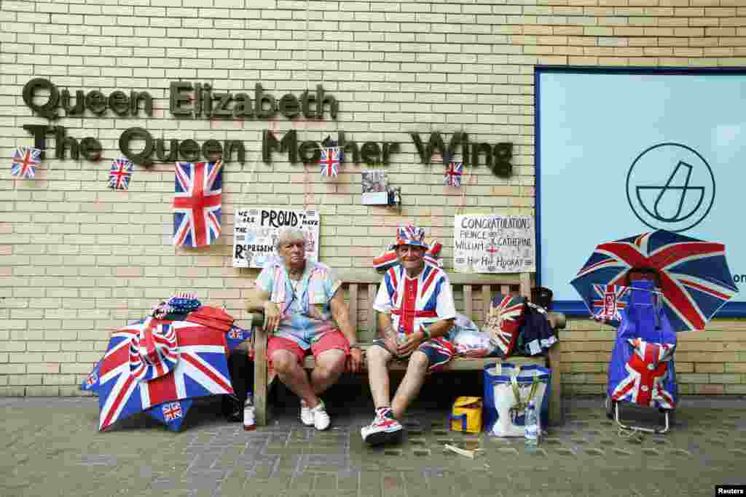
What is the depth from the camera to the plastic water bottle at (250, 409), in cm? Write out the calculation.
Opposite edges: (249, 392), (249, 429)
Real size across the line of sight ≈ 28.9 cm
Size in pixels = 429 − 392 = 37 px
Focal length ≈ 560 px
Depth = focal length × real size ÷ size in pixels = 560 × 28.9 ÷ 37 = 437.4 cm
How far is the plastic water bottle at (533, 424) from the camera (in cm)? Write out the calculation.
Opposite edges: (531, 402), (533, 446)
Real size across the line of sight ≈ 31.8 cm
Size in pixels = √((533 − 531)² + (446 − 402)²) = 44 px
Depth = focal length × real size ÷ size in pixels = 560 × 31.8 ÷ 44 = 404.7 cm
